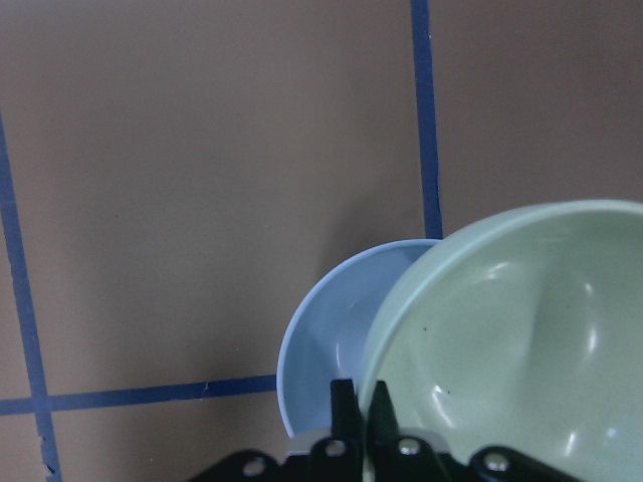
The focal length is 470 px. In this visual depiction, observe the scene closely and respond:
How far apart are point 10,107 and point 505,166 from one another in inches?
11.19

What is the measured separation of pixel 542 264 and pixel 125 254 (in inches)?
8.70

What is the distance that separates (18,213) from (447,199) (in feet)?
0.817

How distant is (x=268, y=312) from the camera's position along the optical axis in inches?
10.89

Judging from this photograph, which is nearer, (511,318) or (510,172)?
(511,318)

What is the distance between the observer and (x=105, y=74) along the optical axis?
0.262 m

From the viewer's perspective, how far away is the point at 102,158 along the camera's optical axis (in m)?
0.267

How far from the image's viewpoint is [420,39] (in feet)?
0.852

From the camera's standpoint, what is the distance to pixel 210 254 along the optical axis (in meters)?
0.273

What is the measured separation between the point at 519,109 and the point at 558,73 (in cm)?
2.9

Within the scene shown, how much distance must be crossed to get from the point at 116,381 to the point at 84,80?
0.176 meters

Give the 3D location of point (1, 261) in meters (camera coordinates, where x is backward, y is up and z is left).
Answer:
(-0.274, -0.012, 0.190)

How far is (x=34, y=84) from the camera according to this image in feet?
0.862

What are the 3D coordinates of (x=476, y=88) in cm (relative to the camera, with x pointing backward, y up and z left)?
(-26.2, 8.6, -8.6)

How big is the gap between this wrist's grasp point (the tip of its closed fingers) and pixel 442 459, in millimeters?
48

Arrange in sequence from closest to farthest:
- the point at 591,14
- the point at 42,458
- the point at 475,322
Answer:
the point at 475,322, the point at 591,14, the point at 42,458

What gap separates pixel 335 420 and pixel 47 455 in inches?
9.68

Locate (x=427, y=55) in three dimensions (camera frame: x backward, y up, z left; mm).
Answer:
(-261, 103, -58)

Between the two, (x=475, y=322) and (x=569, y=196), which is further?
(x=569, y=196)

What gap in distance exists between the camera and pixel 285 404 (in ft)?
0.754

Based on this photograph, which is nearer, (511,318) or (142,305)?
(511,318)

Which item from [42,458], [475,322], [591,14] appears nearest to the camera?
[475,322]

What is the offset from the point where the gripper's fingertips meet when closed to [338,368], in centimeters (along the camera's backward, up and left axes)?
(-10.3, -1.4, 0.4)

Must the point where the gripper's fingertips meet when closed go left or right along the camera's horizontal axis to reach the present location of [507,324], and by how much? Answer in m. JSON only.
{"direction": "right", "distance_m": 0.060}

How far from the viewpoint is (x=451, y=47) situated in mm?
260

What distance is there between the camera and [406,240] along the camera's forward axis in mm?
253

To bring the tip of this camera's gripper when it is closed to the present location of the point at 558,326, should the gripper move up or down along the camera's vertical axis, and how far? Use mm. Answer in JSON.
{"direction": "up", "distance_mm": 24}
